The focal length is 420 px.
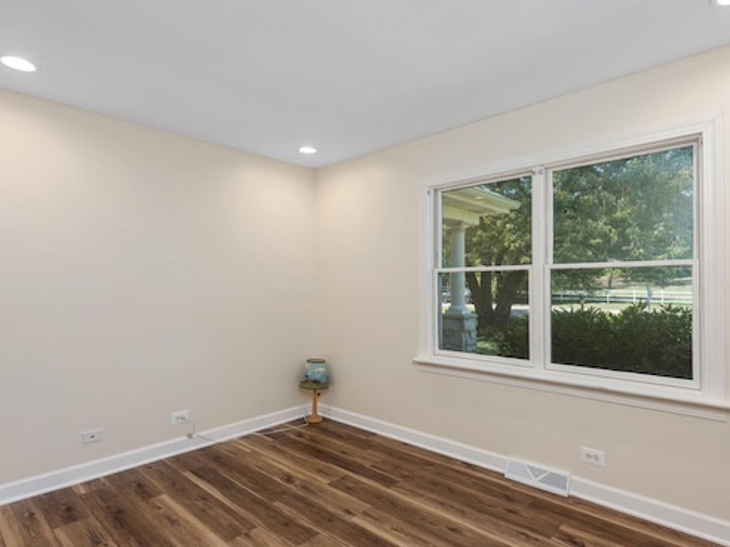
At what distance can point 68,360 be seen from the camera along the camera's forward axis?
117 inches

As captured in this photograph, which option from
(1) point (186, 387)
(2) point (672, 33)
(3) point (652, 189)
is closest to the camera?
(2) point (672, 33)

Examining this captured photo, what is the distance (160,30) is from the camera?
7.11 ft

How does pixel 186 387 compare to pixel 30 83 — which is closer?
pixel 30 83

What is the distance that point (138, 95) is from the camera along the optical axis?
2882 millimetres

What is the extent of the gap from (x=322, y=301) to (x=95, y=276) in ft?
6.86

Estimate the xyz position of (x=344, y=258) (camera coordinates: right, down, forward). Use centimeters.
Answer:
(-20, -14, 430)

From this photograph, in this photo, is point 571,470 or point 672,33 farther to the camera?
point 571,470

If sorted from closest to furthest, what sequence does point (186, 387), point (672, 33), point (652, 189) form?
1. point (672, 33)
2. point (652, 189)
3. point (186, 387)

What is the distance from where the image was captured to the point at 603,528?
2326 mm

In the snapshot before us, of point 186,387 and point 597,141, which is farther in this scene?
point 186,387

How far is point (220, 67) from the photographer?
8.28 ft

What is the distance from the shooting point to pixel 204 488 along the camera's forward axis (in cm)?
286

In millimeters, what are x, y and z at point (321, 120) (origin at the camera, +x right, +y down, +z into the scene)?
(-335, -1173, 3310)

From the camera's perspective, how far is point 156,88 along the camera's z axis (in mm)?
2778

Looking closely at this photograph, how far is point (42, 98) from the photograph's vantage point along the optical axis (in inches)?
115

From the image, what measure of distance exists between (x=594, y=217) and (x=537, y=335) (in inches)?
35.2

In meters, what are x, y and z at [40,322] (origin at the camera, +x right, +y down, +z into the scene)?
(-2.19, 0.33, 2.88)

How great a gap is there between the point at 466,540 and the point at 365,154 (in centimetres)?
326

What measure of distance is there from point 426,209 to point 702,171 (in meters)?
1.87

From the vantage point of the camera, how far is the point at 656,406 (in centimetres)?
242

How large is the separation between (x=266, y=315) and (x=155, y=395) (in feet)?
3.93

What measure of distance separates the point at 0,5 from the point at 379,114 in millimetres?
2138
